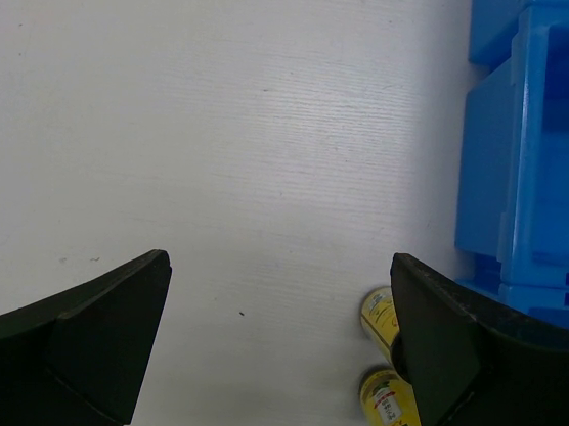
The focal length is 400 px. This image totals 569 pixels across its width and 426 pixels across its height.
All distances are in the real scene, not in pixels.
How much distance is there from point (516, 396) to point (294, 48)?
0.317m

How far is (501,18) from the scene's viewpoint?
26.2 cm

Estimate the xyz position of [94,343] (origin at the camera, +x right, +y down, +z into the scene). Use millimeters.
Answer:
(-46, 32, 98)

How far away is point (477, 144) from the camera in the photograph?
11.35 inches

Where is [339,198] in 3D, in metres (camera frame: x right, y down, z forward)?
(0.045, -0.012, 0.328)

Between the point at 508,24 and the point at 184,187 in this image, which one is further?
the point at 184,187

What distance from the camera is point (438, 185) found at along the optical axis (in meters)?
0.325

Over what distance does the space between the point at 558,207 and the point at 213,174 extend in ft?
0.923

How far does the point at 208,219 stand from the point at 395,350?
18.2 cm

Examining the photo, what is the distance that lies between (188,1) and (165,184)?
154 millimetres

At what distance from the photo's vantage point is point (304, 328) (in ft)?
1.075

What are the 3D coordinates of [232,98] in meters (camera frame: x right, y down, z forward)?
(-0.042, -0.094, 0.333)

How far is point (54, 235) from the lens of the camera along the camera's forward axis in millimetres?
338

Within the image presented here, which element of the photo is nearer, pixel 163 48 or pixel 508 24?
pixel 508 24

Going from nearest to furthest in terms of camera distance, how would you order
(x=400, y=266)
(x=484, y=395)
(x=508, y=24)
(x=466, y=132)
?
1. (x=484, y=395)
2. (x=400, y=266)
3. (x=508, y=24)
4. (x=466, y=132)

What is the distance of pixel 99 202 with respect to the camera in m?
0.337

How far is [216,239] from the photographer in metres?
0.332

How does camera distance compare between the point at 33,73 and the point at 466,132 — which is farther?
the point at 33,73

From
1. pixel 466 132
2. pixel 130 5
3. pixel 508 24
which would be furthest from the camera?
pixel 130 5

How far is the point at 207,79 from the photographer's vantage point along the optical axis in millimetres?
334

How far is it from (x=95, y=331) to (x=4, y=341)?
0.099 feet

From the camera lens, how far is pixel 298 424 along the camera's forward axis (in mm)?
327

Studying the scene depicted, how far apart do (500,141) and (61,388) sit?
0.259 meters
